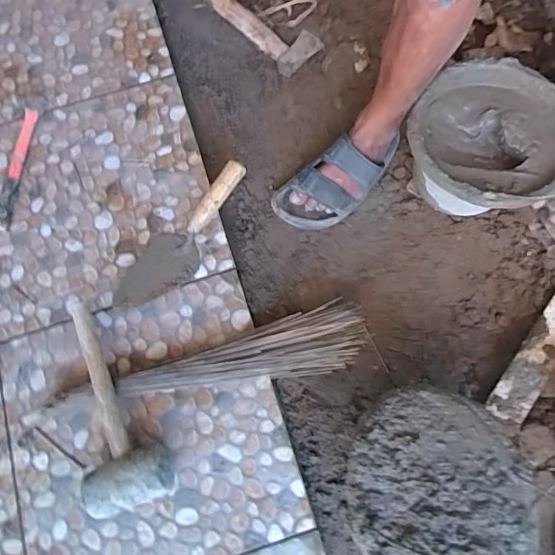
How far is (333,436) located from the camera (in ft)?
2.33

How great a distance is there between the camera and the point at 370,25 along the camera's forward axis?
92.6 centimetres

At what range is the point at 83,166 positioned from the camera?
0.82 m

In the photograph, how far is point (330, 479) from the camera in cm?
69.1

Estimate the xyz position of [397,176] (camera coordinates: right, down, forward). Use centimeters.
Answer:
(21.3, -18.0, 83.1)

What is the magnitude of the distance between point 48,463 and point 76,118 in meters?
0.59

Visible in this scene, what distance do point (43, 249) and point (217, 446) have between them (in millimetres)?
437

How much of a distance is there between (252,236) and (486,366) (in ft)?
1.44

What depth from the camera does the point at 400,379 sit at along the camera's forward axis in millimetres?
734

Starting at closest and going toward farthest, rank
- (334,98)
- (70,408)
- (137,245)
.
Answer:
(70,408)
(137,245)
(334,98)

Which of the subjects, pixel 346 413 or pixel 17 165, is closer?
pixel 346 413

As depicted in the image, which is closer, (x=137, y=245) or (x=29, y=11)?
(x=137, y=245)

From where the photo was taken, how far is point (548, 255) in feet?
2.60

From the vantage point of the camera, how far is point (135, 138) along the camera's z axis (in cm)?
83.4

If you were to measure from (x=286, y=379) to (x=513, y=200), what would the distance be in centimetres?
42.3

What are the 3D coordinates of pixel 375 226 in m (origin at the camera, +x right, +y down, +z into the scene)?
(0.169, -0.088, 0.811)

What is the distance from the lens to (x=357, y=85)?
0.89 meters

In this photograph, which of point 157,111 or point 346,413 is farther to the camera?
point 157,111

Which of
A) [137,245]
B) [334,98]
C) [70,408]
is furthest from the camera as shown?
[334,98]

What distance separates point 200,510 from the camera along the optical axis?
0.67 meters

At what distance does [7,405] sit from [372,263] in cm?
61.9

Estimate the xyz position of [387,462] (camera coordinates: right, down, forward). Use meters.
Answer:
(0.128, 0.217, 0.548)

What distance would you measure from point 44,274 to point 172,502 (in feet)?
1.37
